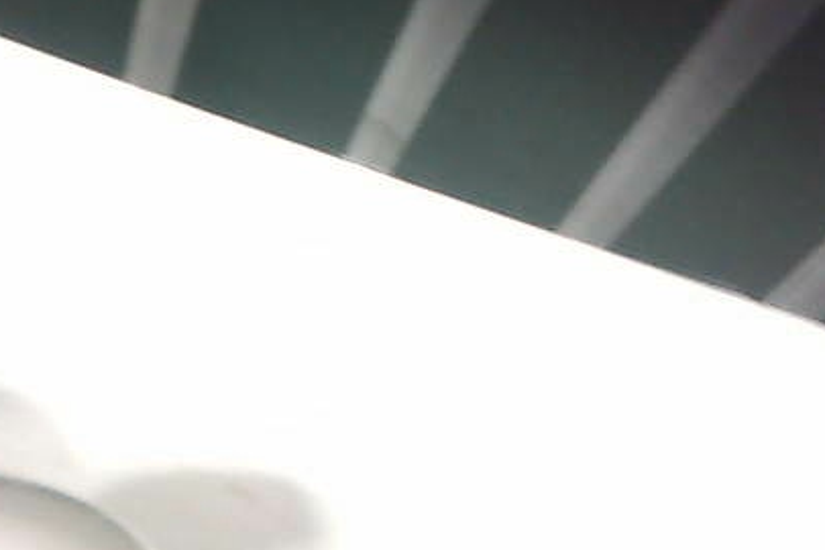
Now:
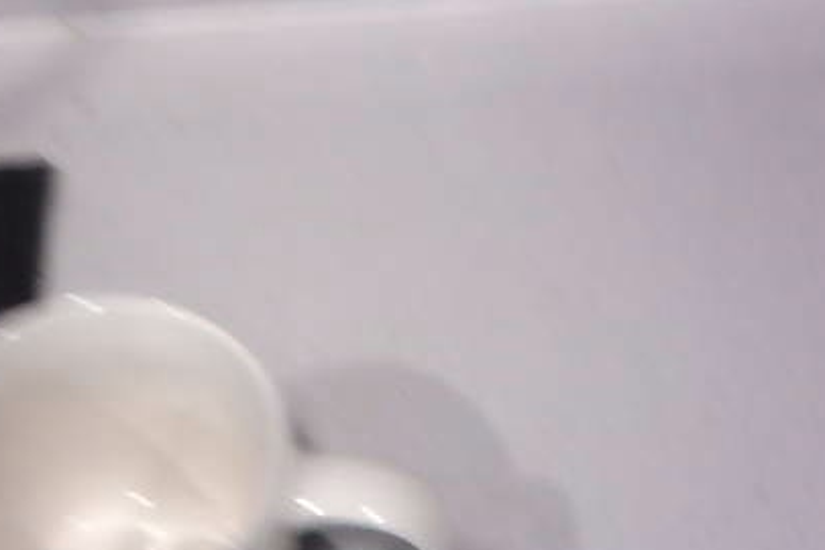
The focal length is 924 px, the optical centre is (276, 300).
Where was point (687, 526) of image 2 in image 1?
out of view
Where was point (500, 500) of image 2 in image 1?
out of view
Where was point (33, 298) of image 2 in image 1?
out of view
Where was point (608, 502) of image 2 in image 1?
out of view
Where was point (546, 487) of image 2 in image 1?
out of view
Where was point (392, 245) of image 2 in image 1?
out of view
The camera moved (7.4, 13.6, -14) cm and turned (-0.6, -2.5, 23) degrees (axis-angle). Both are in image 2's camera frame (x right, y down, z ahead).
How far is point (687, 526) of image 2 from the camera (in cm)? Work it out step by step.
Match in image 1: out of view, so can't triangulate
Depth ≈ 28.0 cm
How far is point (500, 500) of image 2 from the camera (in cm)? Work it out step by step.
Match in image 1: out of view, so can't triangulate
Depth ≈ 28.8 cm
